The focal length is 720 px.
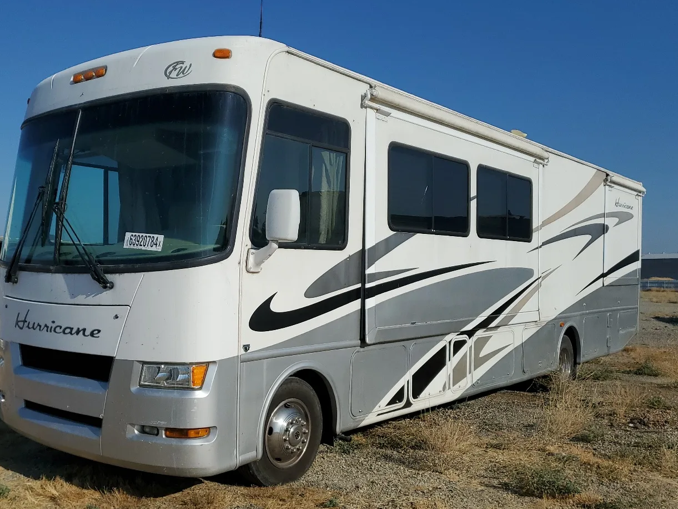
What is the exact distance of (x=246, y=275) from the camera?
4774 millimetres

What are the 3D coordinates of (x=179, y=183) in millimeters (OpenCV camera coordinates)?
(-1071, -478, 4806)

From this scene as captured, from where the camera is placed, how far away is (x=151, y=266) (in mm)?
4597

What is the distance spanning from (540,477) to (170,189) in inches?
138

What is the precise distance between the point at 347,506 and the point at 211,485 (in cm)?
109

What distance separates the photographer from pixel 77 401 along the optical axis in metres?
4.79

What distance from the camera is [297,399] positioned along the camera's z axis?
5.38 m

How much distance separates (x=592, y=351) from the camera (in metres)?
10.8

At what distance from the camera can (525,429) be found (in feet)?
24.7

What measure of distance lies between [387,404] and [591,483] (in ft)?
5.68

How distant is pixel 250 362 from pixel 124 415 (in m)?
0.89

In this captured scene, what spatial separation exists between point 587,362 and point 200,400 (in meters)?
9.13

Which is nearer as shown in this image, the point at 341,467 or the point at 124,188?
the point at 124,188

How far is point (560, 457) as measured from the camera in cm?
644

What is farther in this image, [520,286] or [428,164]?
[520,286]

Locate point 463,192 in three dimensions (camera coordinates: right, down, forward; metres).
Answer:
(1.25, -0.62, 7.37)

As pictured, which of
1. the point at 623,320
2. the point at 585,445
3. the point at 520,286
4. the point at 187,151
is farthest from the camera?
the point at 623,320

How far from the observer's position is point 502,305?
811 centimetres

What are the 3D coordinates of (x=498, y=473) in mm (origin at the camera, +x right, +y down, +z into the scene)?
(1300, 1785, 5887)

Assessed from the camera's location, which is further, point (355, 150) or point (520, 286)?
point (520, 286)

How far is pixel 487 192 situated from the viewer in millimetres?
7796

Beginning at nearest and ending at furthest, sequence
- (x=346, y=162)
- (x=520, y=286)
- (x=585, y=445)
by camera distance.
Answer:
(x=346, y=162) < (x=585, y=445) < (x=520, y=286)

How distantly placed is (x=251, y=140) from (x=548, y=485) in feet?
10.9
